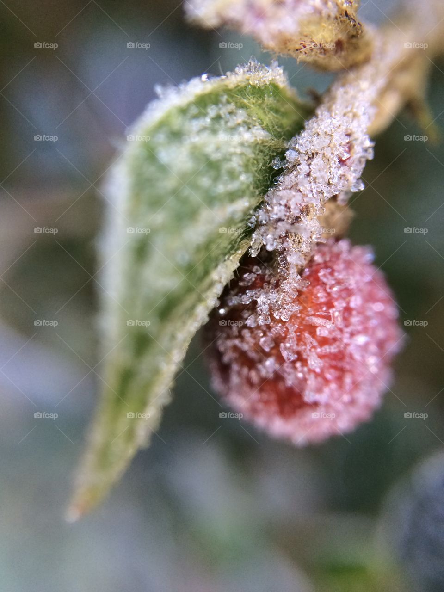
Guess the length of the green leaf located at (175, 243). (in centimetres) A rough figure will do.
About 2cm
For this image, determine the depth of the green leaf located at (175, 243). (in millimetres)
About 25mm
